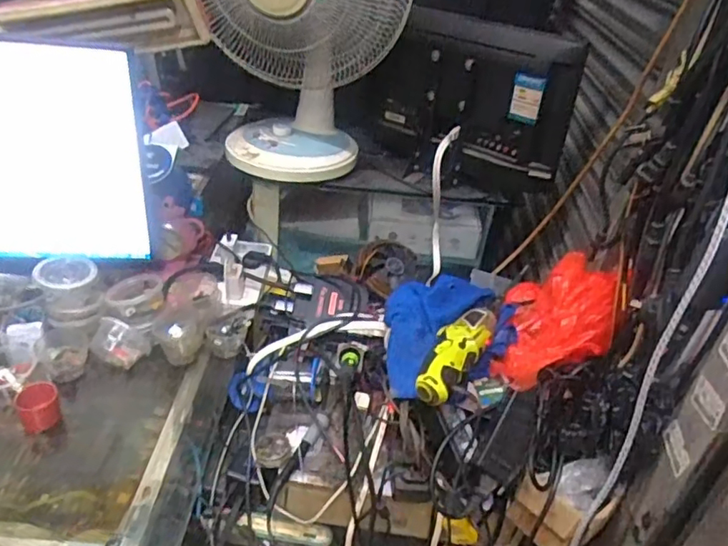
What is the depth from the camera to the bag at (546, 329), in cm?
79.0
